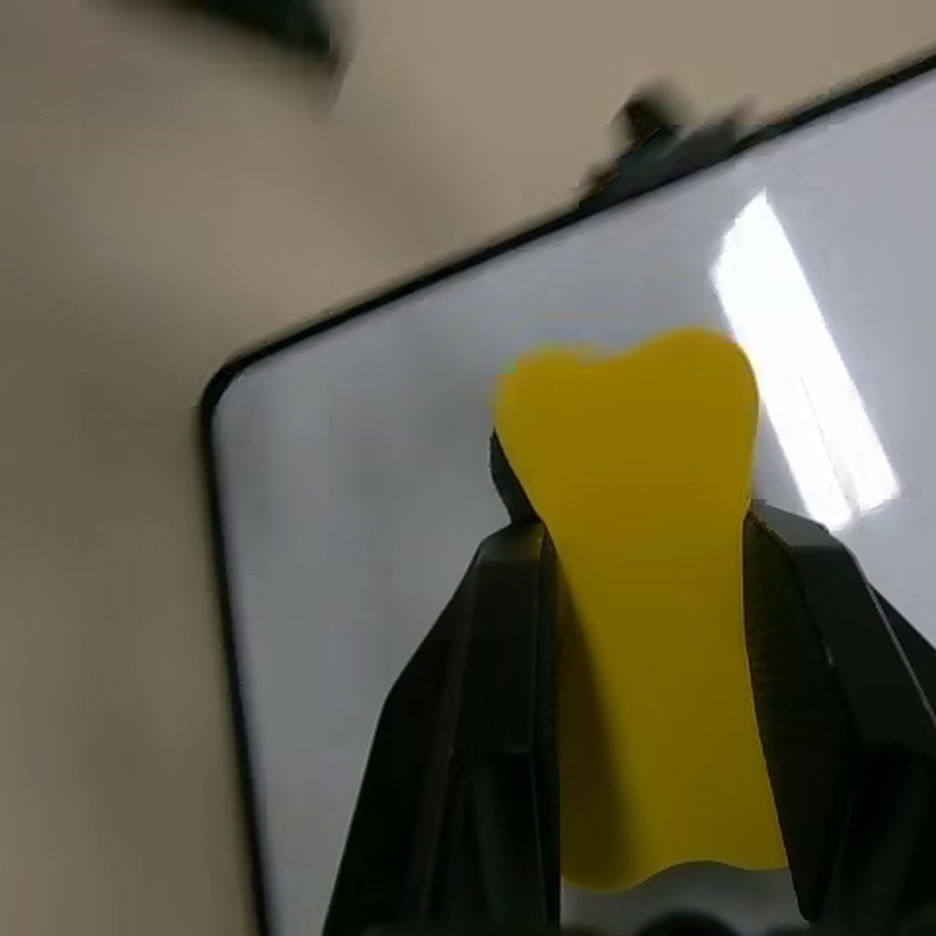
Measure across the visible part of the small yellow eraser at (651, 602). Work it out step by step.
Physical span ~ 6.2 cm
Edges: (619, 355), (686, 861)
Apparent span = sqrt((686 - 619)**2 + (861 - 355)**2) = 510 px
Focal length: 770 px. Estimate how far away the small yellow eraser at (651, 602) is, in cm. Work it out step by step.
Depth = focal length * physical span / apparent span = 770 * 6.2 / 510 = 9.4 cm
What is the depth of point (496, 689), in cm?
6.7
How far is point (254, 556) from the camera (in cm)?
15.9
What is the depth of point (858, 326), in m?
0.138
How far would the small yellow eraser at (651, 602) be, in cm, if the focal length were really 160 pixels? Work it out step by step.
Depth = focal length * physical span / apparent span = 160 * 6.2 / 510 = 1.9 cm
